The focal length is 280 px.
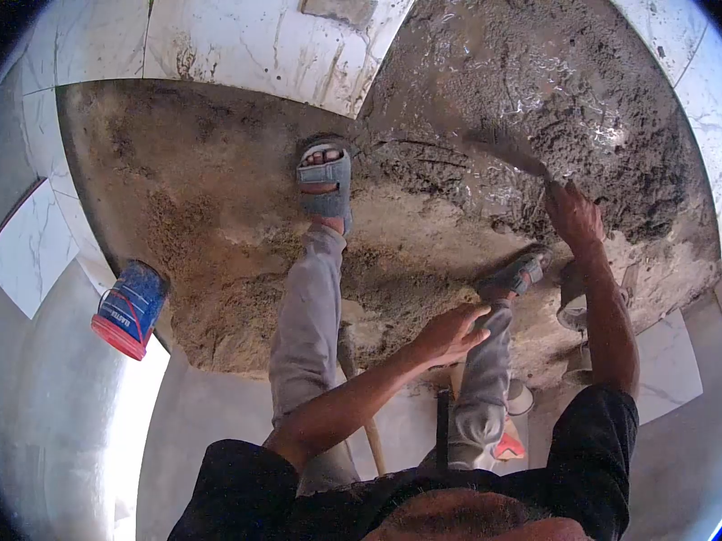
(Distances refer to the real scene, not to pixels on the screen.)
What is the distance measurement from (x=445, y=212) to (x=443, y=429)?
486 millimetres

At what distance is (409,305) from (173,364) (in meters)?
0.97

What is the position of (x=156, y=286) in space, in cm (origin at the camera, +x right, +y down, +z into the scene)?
(-94.5, 6.2, 102.0)

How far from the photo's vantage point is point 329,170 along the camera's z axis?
53.6 centimetres

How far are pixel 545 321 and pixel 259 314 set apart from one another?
3.799 ft

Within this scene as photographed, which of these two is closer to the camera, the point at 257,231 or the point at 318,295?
the point at 318,295

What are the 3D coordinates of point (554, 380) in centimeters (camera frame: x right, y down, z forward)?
(130.6, 73.8, 143.5)

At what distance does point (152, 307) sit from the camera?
985 millimetres

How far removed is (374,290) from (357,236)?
0.18 meters

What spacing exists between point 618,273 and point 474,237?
63.3 centimetres

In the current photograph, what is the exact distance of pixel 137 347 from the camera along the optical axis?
2.972ft

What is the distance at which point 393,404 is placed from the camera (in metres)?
1.36

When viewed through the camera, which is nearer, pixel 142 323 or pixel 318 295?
pixel 318 295

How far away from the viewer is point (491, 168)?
494mm

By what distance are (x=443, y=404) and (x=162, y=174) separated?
0.95m

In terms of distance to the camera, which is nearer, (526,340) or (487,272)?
(487,272)

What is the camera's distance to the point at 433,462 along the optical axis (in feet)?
1.38

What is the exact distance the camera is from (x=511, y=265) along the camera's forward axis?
69.5 cm

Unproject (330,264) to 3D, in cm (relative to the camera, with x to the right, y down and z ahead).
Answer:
(-6.2, -1.2, 56.1)

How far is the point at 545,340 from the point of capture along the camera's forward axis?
1102 mm

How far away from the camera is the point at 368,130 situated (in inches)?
18.97

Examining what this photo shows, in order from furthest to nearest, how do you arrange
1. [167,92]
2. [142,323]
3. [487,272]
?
[142,323]
[487,272]
[167,92]

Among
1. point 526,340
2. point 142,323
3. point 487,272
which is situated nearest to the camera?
point 487,272
